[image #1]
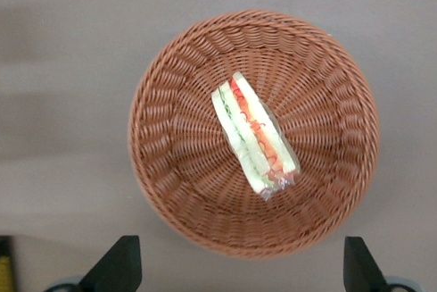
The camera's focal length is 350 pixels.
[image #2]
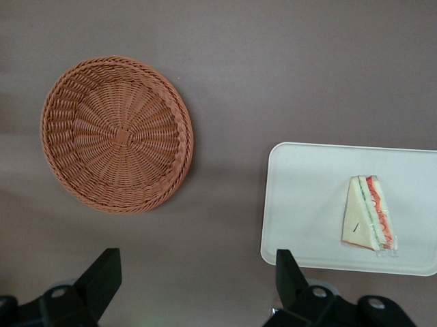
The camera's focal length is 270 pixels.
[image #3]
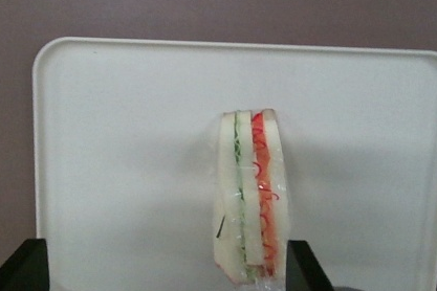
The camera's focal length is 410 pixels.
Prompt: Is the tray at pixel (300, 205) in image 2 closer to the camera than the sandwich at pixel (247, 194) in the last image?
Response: nope

